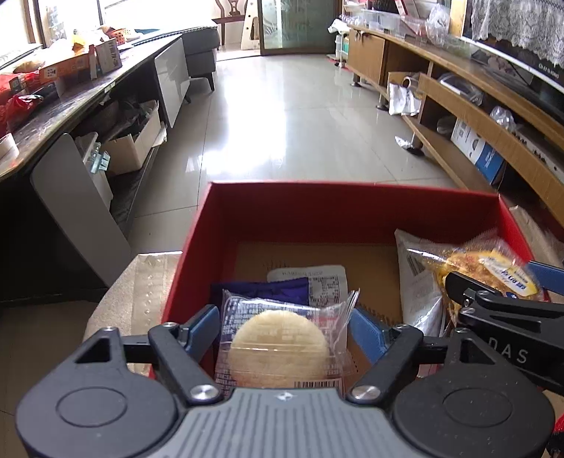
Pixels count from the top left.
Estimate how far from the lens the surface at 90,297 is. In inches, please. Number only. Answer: 15.1
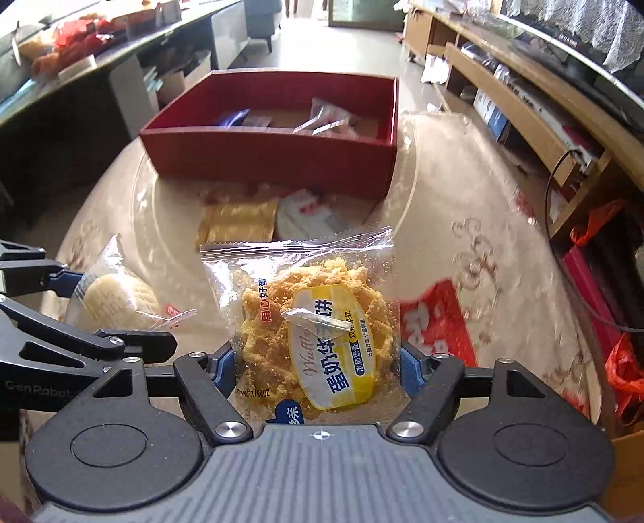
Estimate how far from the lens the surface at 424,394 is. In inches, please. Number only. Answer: 2.7
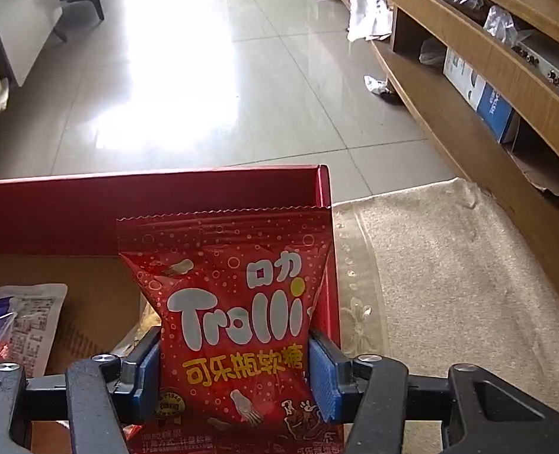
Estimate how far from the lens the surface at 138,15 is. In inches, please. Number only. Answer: 55.6
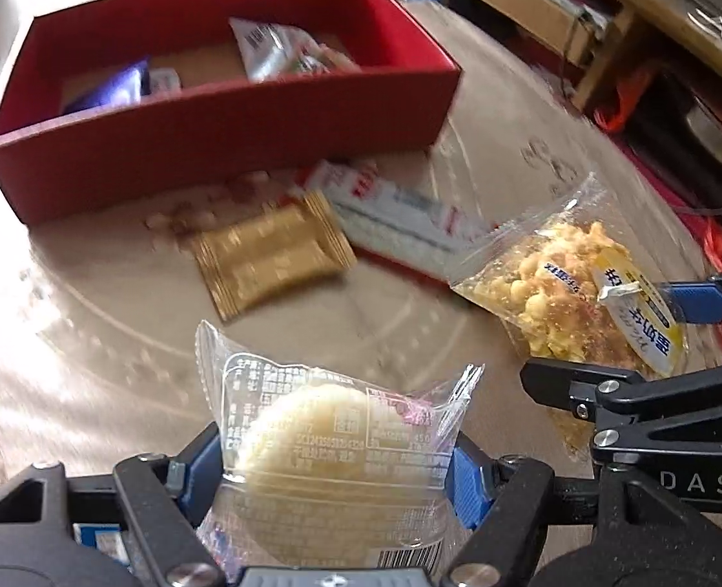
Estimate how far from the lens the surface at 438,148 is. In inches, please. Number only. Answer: 12.8
